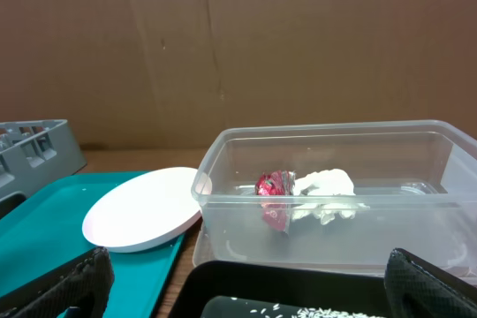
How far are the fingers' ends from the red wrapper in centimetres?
31.3
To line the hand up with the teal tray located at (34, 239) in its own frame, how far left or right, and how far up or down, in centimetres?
30.7 to the left; 20.5 down
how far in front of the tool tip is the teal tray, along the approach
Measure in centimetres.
24.7
